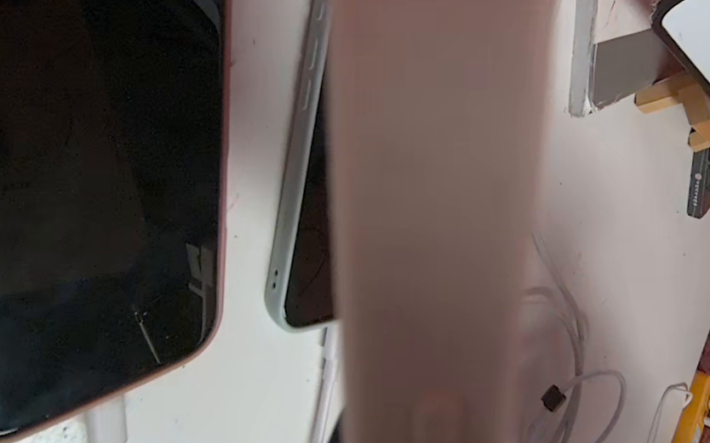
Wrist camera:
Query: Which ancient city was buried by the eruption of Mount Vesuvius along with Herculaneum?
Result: Pompeii was buried by the eruption in 79 AD.
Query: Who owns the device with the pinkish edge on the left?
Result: I can't tell from the photo who owns it.
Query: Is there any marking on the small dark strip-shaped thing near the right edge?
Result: Yes, it has a small white marking printed on it.
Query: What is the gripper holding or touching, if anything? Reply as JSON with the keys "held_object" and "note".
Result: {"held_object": "unclear", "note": "A blurry pale pink bar is very close to the camera, but it may be held or be part of the gripper."}
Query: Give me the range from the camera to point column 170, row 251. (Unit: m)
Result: 0.183 m
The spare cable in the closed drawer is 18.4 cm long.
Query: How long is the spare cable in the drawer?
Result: 18.4 cm
